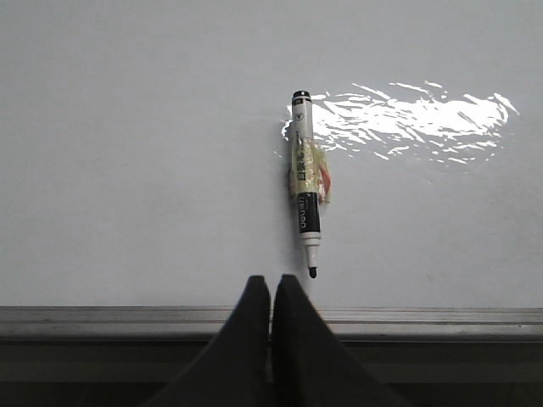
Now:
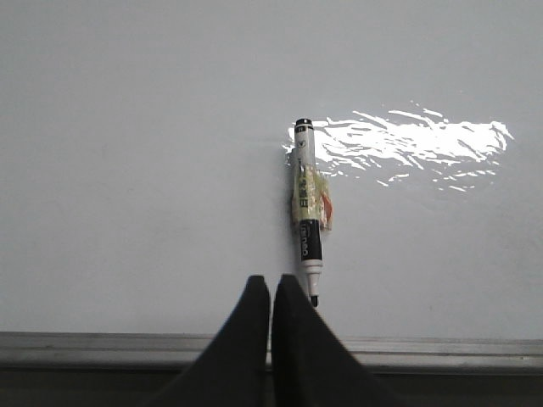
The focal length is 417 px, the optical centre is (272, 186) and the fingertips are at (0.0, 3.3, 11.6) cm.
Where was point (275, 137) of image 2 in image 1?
[272, 111]
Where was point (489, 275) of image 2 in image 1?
[489, 246]
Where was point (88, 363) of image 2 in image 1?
[88, 335]
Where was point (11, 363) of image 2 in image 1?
[11, 336]
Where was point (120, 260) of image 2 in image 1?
[116, 235]
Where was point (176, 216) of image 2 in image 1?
[171, 191]
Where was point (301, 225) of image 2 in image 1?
[299, 198]
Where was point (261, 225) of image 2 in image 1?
[259, 199]
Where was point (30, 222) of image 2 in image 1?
[25, 199]
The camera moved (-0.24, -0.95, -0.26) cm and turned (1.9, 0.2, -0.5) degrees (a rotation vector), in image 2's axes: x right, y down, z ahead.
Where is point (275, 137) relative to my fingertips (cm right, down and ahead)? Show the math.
Same point in image 1: (272, 111)
Lens distortion: small
With the camera's turn undone = (272, 111) rotated by (-1.9, -0.2, 0.5) degrees = (271, 125)
Disparity in y = 125 - 137 = -12 px
Pixels from centre = 125 - 186 = -61 px
Depth = (focal length * move down - pixels from centre * move ahead) / disparity = (417 * (-0.95) - (-61) * (-0.26)) / (-12) = (-396.15 - 15.86) / (-12) = -412.01 / (-12) = 34.3 cm
Right of the camera = (x - centre x) * depth / focal length = (275 - 272) * 34.3 / 417 = 0.2 cm
Down from the camera = (y - centre y) * depth / focal length = (137 - 186) * 34.3 / 417 = -4.0 cm
From the fingertips = (right, down, depth) - fingertips = (0.2, -4.0, 34.3) - (0.0, 3.3, 11.6) = (0.2, -7.3, 22.7) cm
Would the fingertips close on that exact spot? no
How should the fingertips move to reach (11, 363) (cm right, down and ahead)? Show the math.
Same point in image 1: (11, 336)
Lens distortion: small
With the camera's turn undone = (11, 336) rotated by (-1.9, -0.2, 0.5) degrees = (4, 350)
Disparity in y = 350 - 363 = -13 px
Pixels from centre = 350 - 186 = 164 px
Depth = (focal length * move down - pixels from centre * move ahead) / disparity = (417 * (-0.95) - 164 * (-0.26)) / (-13) = (-396.15 - (-42.64)) / (-13) = -353.51 / (-13) = 27.2 cm
Right of the camera ≈ -16.8 cm
Down from the camera ≈ 11.4 cm
From the fingertips = (right, down, depth) - fingertips = (-16.8, 11.4, 27.2) - (0.0, 3.3, 11.6) = (-16.8, 8.1, 15.6) cm
Would the fingertips close on that exact spot? no
